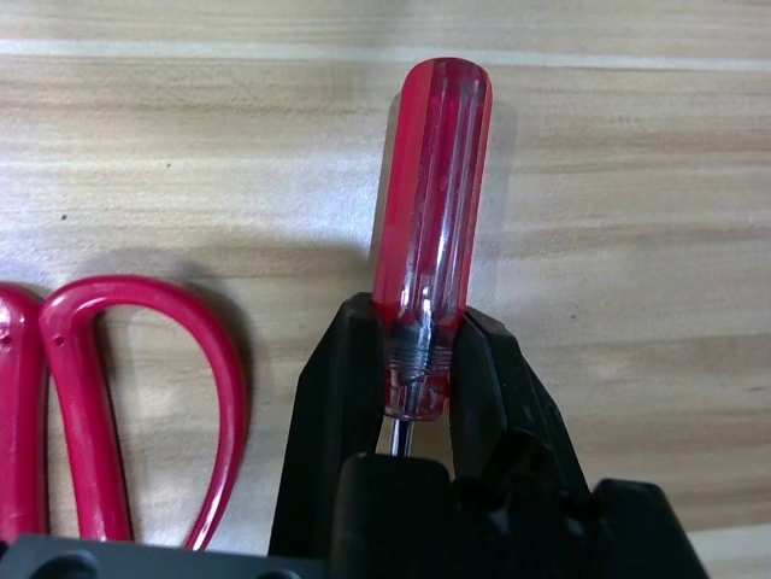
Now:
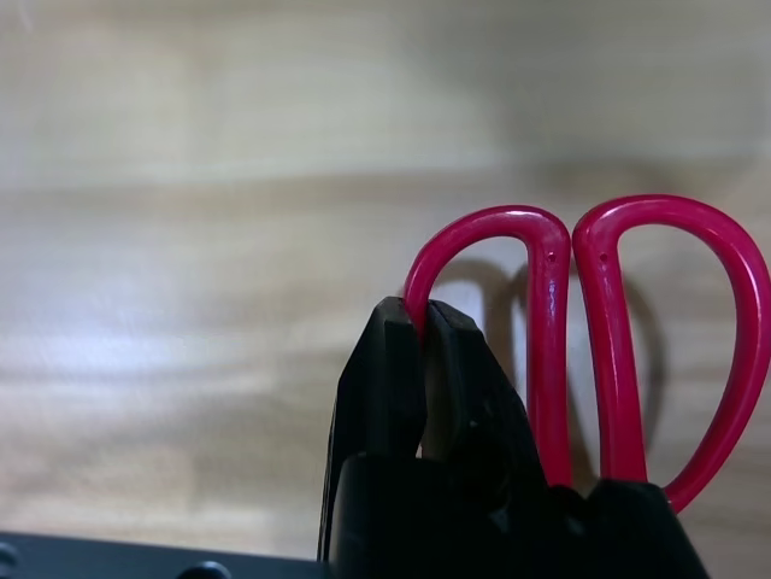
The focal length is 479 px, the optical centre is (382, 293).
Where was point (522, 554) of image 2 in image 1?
on the gripper
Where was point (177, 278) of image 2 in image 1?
out of view
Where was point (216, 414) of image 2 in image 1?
out of view
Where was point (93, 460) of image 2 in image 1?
out of view
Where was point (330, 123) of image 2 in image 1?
out of view
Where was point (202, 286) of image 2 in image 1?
out of view
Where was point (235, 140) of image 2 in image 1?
out of view
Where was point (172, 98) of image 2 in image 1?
out of view
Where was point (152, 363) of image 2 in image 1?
out of view
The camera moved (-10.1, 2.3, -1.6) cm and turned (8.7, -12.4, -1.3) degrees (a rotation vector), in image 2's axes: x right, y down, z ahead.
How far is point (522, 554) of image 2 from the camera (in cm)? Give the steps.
Match in image 1: it moves with the camera, so can't triangulate
Estimated depth ≈ 5.4 cm
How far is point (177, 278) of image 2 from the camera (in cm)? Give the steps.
Match in image 1: out of view, so can't triangulate
Estimated depth ≈ 16.1 cm
